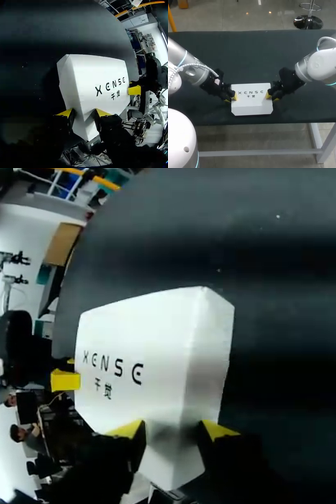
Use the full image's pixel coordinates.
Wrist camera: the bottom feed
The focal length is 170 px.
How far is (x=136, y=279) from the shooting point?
22.1 centimetres

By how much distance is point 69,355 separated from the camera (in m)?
0.386

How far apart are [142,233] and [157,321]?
198 mm

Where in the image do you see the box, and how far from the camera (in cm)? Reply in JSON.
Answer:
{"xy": [157, 350], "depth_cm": 11.3}

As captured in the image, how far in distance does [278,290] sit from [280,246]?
4.1 cm

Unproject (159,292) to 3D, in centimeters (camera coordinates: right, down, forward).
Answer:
(-0.6, -3.1, 12.0)

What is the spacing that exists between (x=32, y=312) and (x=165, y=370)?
3076mm

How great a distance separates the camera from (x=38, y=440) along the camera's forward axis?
4.375 feet

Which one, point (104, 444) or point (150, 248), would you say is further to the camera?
point (150, 248)

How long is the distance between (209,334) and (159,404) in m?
0.055

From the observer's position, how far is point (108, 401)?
0.487 feet

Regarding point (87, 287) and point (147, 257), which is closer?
point (147, 257)

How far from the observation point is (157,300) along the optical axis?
0.121 meters

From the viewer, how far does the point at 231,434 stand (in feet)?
0.256

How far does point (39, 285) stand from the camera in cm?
222.7

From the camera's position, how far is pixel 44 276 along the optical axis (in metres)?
1.655

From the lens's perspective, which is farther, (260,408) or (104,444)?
(260,408)

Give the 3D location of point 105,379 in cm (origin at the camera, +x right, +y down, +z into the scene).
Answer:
(-6.2, 4.2, 15.7)
